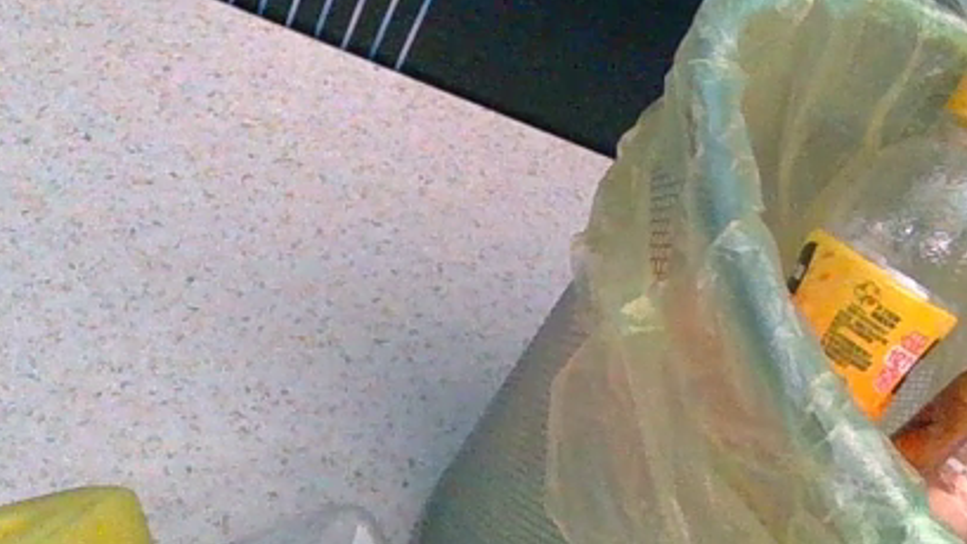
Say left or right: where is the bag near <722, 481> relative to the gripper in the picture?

right

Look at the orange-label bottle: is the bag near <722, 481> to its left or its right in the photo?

left

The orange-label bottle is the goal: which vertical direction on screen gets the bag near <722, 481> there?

up

